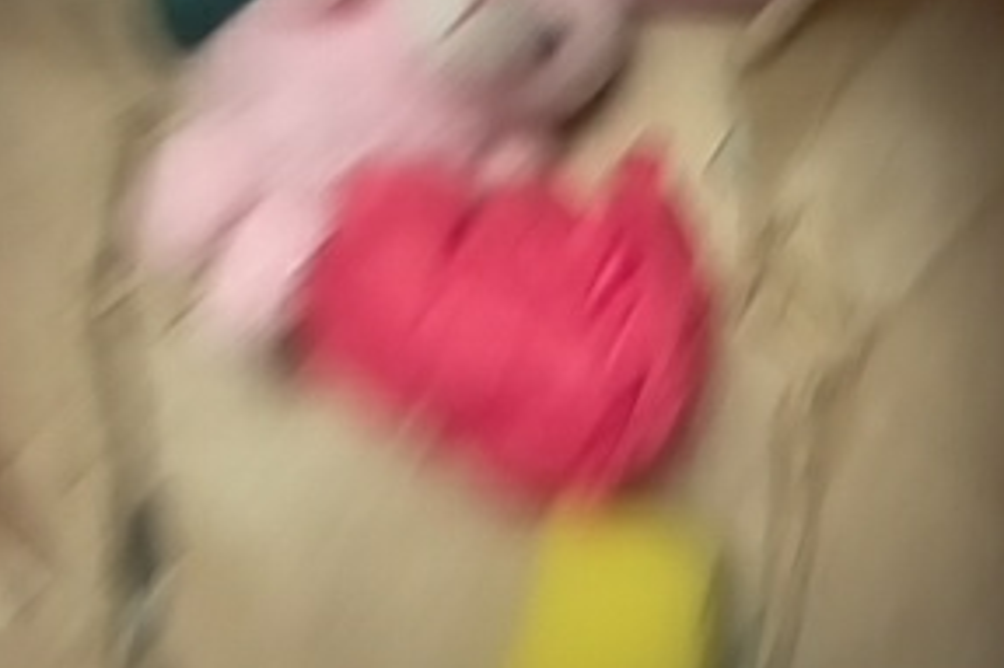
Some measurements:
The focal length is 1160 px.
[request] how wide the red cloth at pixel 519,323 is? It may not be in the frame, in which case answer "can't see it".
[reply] 5.5cm
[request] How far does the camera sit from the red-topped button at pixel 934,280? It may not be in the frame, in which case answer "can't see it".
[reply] can't see it
